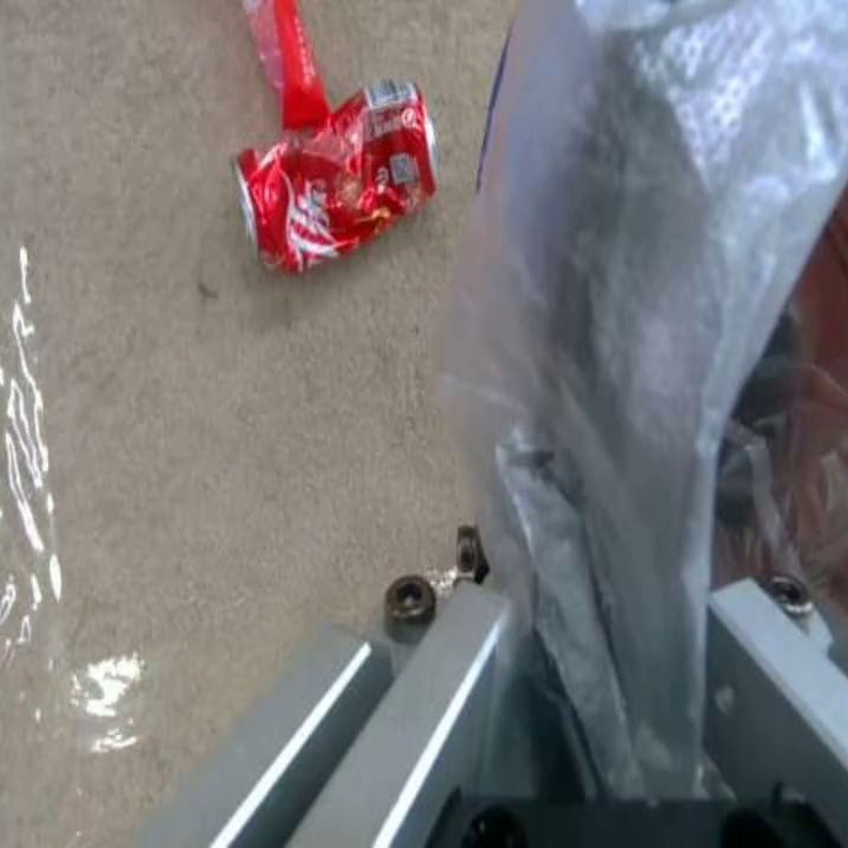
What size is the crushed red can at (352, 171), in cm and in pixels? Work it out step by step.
Actual size: about 13.1 cm
Edges: (246, 226), (433, 131)
Size in the image = sqrt((433 - 246)^2 + (226 - 131)^2) = 210 px
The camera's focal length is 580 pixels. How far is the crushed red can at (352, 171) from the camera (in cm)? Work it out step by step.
Depth = focal length * actual size / size in the image = 580 * 13.1 / 210 = 36.2 cm
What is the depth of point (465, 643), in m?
0.08
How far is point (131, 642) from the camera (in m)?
0.35
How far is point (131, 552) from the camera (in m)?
0.35
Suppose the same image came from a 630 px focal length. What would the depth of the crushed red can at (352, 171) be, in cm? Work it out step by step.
Depth = focal length * actual size / size in the image = 630 * 13.1 / 210 = 39.3 cm
